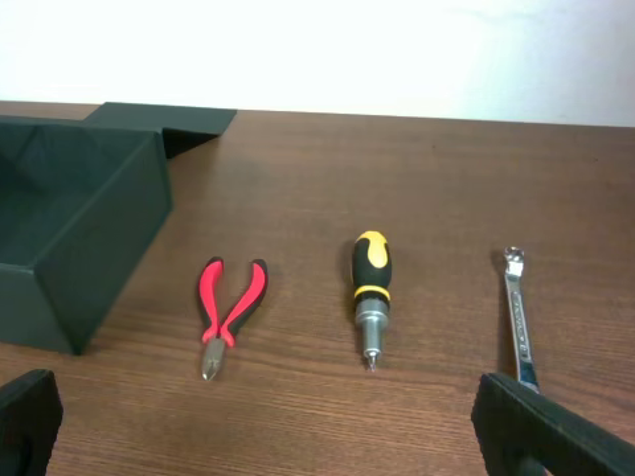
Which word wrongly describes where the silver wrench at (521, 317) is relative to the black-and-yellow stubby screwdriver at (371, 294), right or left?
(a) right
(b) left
b
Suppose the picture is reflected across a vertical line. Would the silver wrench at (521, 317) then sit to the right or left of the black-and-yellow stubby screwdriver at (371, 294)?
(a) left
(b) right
a
